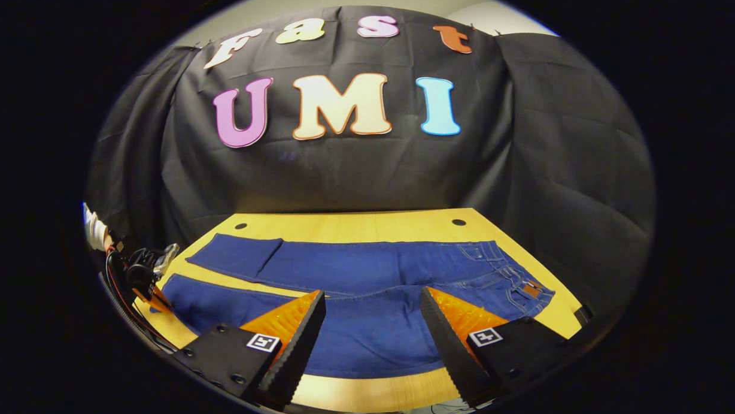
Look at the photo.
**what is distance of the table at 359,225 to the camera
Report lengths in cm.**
about 63.7 centimetres

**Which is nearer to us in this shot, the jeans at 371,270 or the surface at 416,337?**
the surface at 416,337

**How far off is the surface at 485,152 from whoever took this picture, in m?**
about 0.648 metres

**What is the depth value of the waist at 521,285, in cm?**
about 29.0 centimetres

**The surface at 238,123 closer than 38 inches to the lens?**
yep

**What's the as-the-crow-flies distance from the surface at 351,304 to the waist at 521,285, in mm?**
about 373 millimetres

